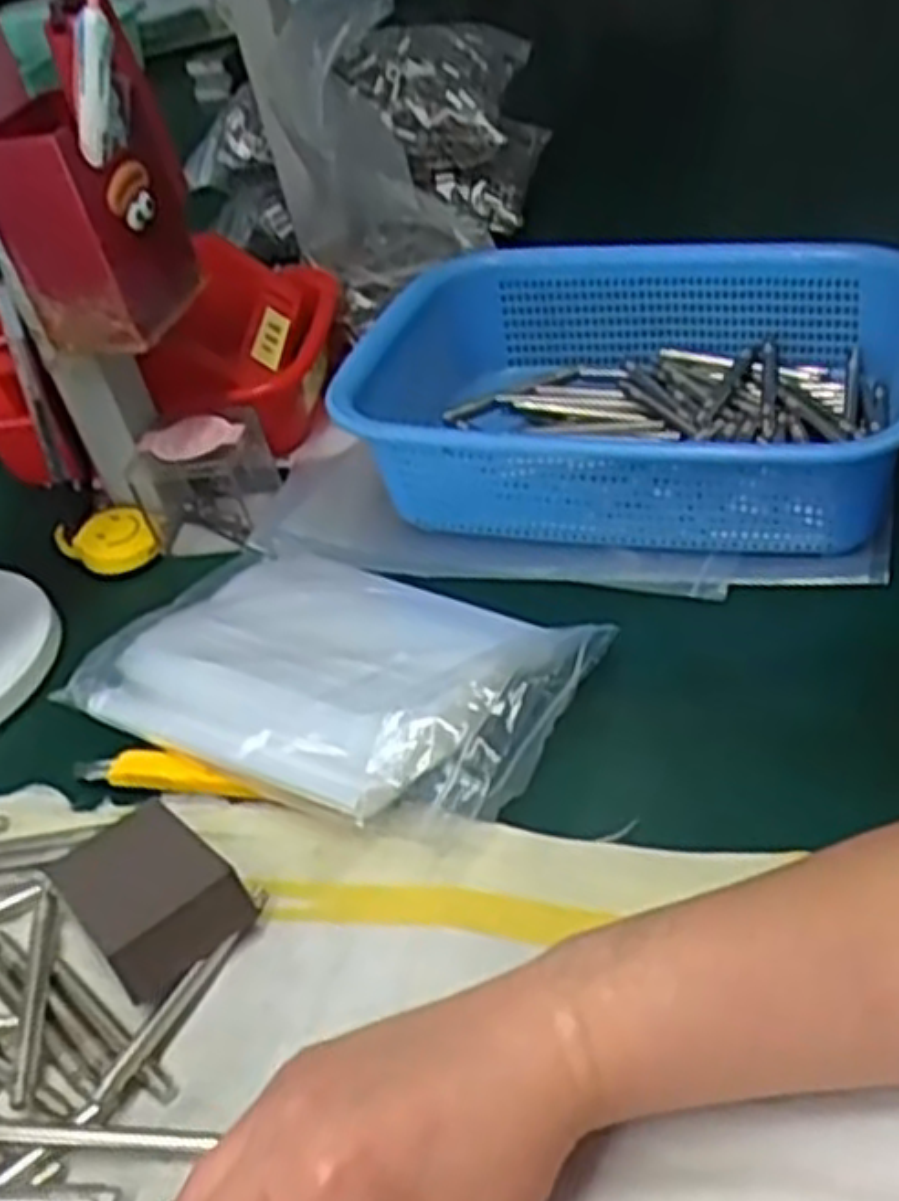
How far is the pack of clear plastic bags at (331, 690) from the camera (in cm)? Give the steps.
Endpoints: (91, 650), (541, 755)
True size ~ 20.0 cm
Size in the image = sqrt((541 - 91)**2 + (755 - 650)**2) = 462 px
Focal length ~ 1200 px
Depth = focal length * true size / size in the image = 1200 * 20.0 / 462 = 51.9 cm
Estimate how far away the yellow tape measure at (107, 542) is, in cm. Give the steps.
Endpoints: (63, 555), (148, 520)
True size ~ 4.9 cm
Size in the image = sqrt((148 - 63)**2 + (555 - 520)**2) = 92 px
Depth = focal length * true size / size in the image = 1200 * 4.9 / 92 = 63.9 cm
